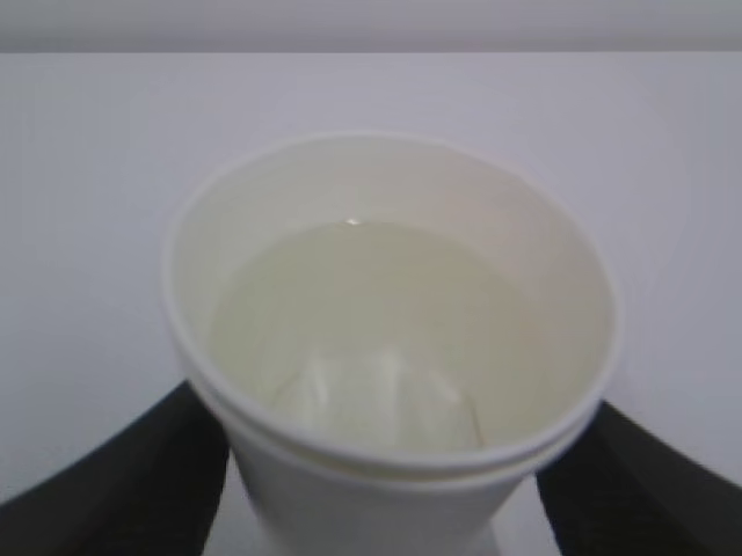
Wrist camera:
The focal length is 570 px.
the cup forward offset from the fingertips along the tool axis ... 18mm.
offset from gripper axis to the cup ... Right 2mm, then up 43mm.
